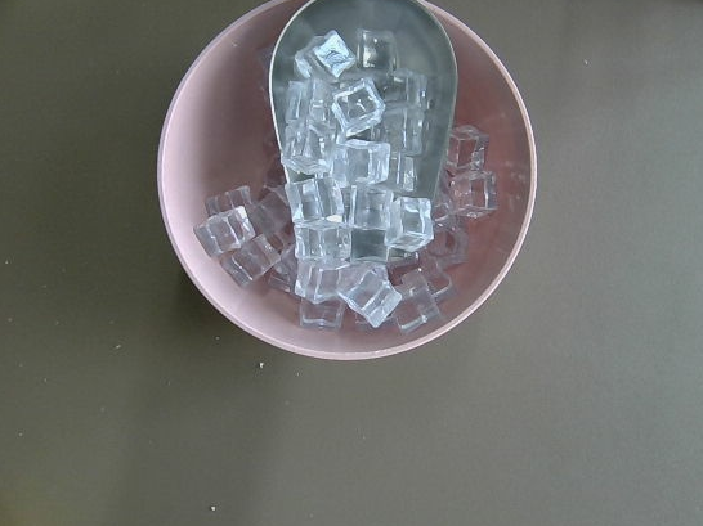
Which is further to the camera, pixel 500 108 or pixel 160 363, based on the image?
pixel 160 363

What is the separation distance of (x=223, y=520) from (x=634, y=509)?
0.27m

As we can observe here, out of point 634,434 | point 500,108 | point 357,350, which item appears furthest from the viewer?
point 634,434

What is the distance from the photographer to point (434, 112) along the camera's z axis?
0.32 m

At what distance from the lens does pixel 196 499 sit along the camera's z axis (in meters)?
0.40

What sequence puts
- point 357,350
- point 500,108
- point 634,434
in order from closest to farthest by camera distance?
1. point 357,350
2. point 500,108
3. point 634,434

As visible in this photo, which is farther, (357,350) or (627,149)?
(627,149)

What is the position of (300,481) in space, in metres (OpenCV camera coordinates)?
(-0.034, 0.145, 0.398)

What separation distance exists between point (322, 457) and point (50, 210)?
0.827ft

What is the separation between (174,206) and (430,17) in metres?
0.17

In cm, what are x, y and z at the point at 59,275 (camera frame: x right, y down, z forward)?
(-20.1, 0.9, 40.8)

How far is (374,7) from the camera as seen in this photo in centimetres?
30.6

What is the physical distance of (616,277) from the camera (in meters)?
0.40

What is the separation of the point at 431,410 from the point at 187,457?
167 mm

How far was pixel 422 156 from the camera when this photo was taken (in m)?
0.32

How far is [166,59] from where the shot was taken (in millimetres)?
414

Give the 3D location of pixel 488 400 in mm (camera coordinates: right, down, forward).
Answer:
(91, 92, 399)

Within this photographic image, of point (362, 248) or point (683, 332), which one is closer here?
point (362, 248)

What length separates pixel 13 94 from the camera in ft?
1.36

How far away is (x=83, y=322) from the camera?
40.6cm

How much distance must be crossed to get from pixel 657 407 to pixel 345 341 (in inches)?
8.81

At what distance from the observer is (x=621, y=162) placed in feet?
1.33

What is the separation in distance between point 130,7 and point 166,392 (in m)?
0.27
